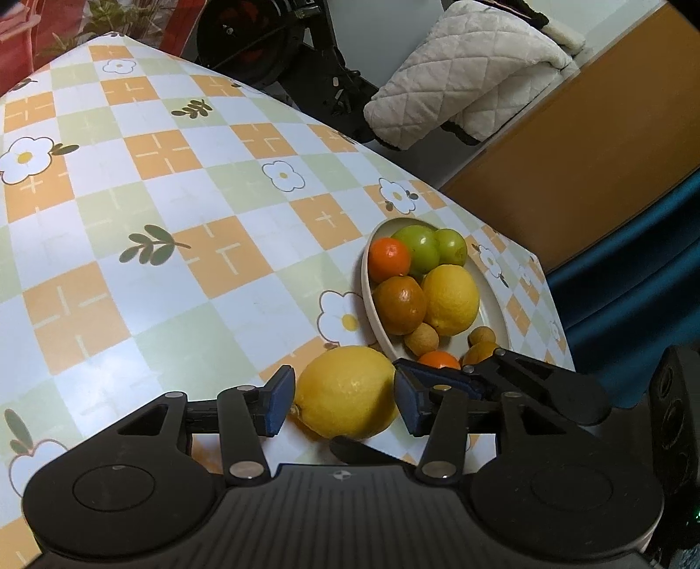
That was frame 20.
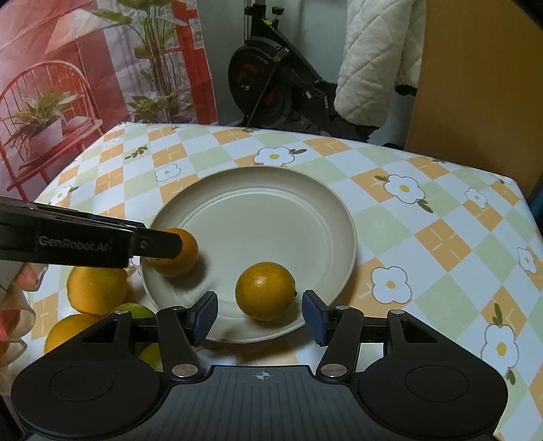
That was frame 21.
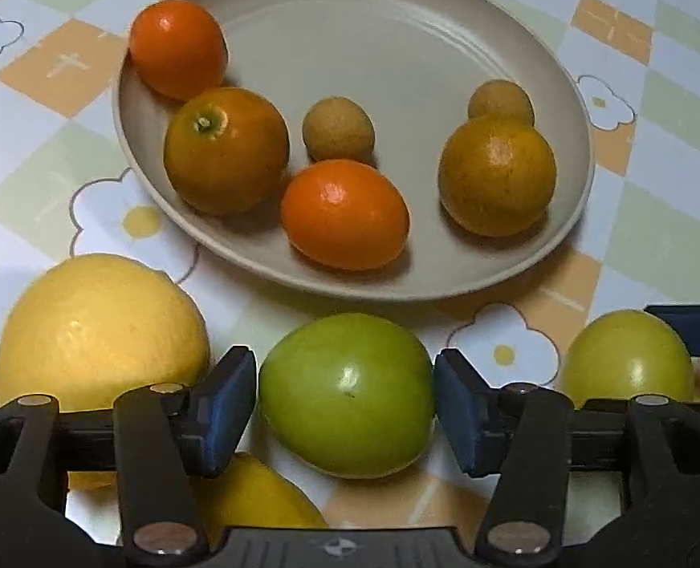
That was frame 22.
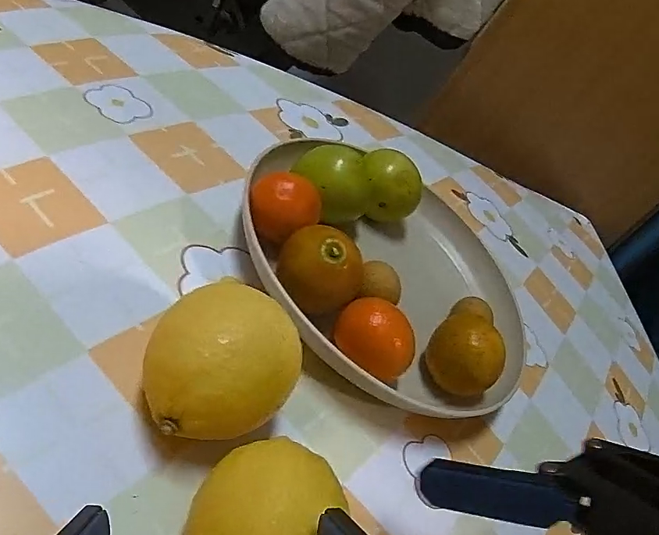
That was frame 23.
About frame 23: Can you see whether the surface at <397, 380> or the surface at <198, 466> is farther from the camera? The surface at <397, 380>
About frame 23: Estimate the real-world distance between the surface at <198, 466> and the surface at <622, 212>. 0.698 m
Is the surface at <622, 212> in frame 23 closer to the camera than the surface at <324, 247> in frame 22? No
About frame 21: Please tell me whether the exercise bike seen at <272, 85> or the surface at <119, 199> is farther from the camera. The exercise bike seen at <272, 85>
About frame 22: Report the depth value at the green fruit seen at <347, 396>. 0.144 m
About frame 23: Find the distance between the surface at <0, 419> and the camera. 0.180 m
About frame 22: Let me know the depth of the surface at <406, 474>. 0.181 m
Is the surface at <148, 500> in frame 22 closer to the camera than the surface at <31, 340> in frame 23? Yes
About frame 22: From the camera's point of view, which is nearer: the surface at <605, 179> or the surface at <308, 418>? The surface at <308, 418>
